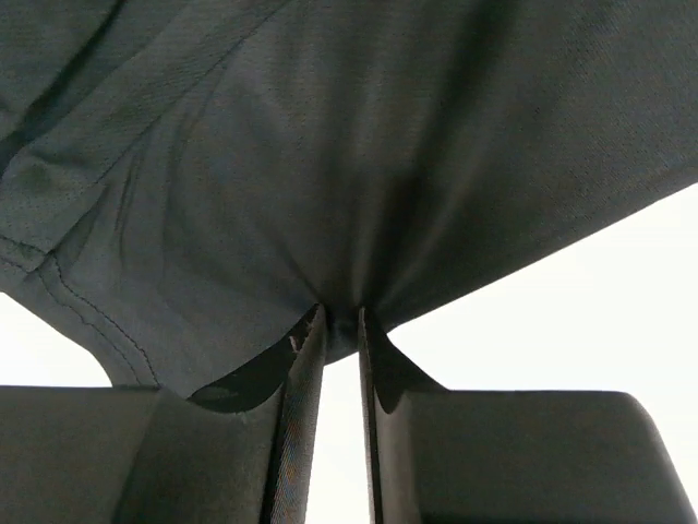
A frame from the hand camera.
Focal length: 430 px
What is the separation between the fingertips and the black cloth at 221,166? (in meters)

0.063m

